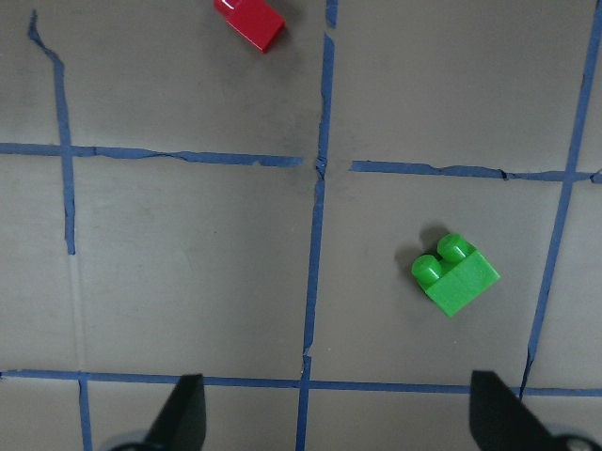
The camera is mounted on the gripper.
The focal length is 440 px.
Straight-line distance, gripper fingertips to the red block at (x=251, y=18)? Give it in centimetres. 29.7 centimetres.
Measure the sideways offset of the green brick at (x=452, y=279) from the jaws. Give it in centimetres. Right: 12.6 centimetres.
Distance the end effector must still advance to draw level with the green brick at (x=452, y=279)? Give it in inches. 9.8 inches.
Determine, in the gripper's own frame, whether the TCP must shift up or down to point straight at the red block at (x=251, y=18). Up.
